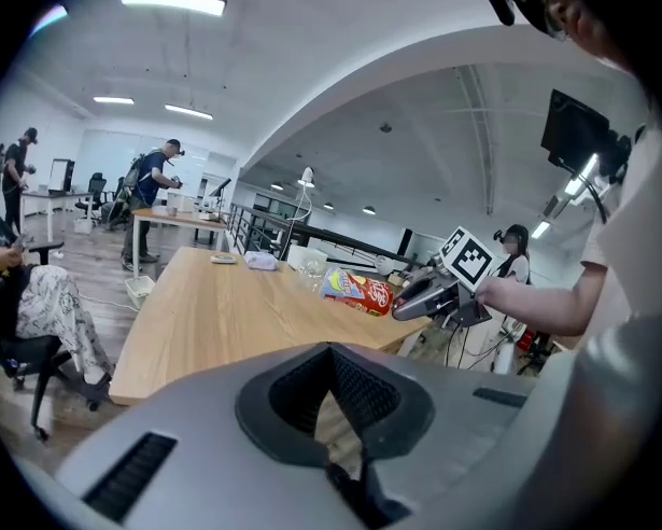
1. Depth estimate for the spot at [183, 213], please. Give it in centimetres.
141.5 centimetres
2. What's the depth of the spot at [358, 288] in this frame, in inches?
11.2 inches
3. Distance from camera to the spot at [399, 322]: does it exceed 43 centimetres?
yes
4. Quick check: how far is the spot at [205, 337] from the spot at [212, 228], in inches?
62.8 inches
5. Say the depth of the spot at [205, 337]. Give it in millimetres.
266 millimetres
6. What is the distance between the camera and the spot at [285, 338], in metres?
0.365 metres
